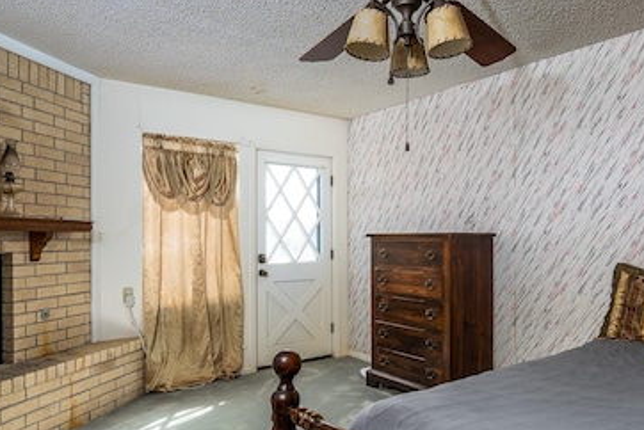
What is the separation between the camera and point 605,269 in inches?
111

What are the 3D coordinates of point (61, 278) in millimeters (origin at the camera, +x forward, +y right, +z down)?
(3709, -1716, 441)

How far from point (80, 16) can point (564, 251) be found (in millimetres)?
3098

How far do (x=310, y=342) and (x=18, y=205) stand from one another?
2.53m

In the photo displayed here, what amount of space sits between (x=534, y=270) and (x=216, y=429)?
229cm

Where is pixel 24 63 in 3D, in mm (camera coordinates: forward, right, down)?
(3546, -1806, -930)

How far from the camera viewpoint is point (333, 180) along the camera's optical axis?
4990 millimetres

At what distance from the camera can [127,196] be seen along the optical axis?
13.5 ft

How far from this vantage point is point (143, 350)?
156 inches

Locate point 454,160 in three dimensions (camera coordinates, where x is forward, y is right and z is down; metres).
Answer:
(3.91, 1.07, -0.43)

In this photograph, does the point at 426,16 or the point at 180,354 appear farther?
the point at 180,354

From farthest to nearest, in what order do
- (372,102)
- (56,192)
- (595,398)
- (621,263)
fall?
(372,102) > (56,192) > (621,263) > (595,398)

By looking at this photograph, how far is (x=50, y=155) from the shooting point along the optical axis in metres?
3.71

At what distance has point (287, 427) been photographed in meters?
1.48

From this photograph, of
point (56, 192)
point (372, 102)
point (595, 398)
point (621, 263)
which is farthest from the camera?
point (372, 102)

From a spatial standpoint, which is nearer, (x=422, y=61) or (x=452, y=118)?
(x=422, y=61)

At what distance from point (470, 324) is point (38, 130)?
3.11 metres

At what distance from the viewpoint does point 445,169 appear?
3984 mm

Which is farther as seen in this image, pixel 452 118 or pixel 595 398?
pixel 452 118

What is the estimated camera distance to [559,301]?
305cm

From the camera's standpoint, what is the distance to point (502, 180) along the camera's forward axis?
3.51 m

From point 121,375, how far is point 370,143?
2.81 meters

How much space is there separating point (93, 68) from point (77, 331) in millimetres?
1836
